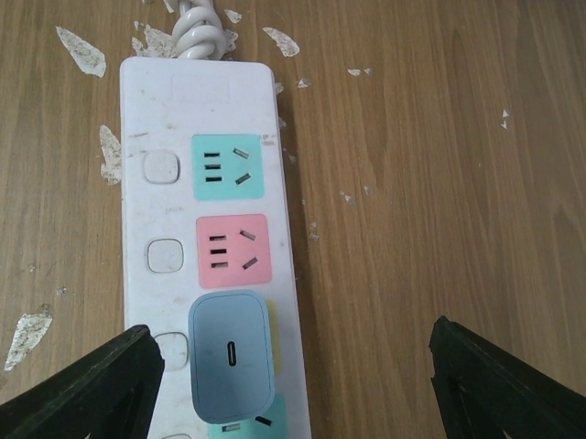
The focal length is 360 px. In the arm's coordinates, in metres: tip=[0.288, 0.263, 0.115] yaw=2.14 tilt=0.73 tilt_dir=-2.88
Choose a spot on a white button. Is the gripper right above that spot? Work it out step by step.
White button: pixel (166, 251)
Going straight down, the gripper lands at: (272, 335)
Offset right in the picture ≈ -0.041 m
Offset up in the picture ≈ 0.034 m
Picture right, in the arm's axes = (cos(yaw), sin(yaw)) = (cos(2.14), sin(2.14)) = (-0.539, 0.842)
Picture up, in the arm's axes = (-sin(yaw), cos(yaw)) = (-0.842, -0.539)
Move = offset right * picture right + offset up * picture up = -0.041 * (-0.539, 0.842) + 0.034 * (-0.842, -0.539) = (-0.007, -0.053) m
Target = tip + move = (0.288, 0.263) + (-0.007, -0.053) = (0.281, 0.210) m
Length of the move = sqrt((-0.007)^2 + (-0.053)^2) = 0.053 m
Lined up (within 0.02 m)? 0.053 >= 0.02, so no
